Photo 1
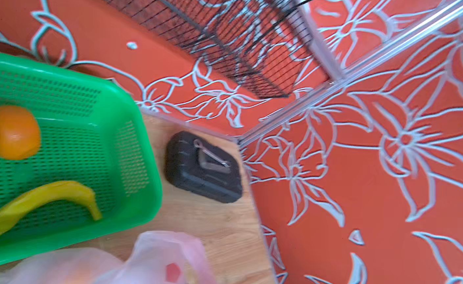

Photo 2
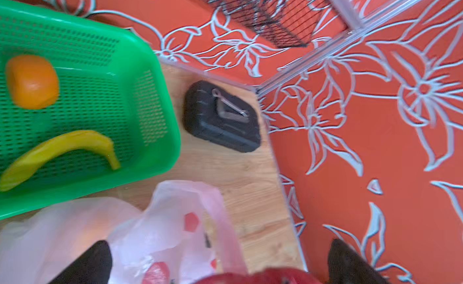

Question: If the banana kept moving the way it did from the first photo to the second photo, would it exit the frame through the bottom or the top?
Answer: the top

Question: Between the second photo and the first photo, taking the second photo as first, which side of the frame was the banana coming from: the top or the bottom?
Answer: the top

